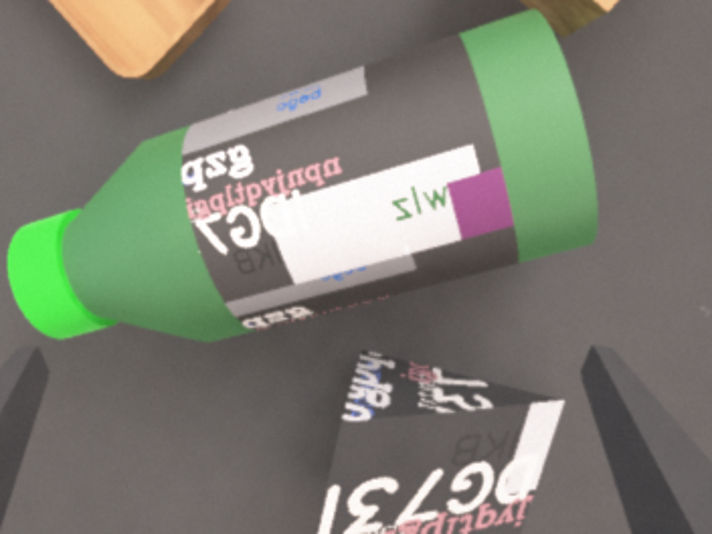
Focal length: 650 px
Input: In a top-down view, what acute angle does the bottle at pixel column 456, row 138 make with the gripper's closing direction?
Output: 17°
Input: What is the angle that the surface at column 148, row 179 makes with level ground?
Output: 39°
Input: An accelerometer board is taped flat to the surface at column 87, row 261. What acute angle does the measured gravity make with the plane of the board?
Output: 62°
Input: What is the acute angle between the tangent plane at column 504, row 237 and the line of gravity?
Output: 51°
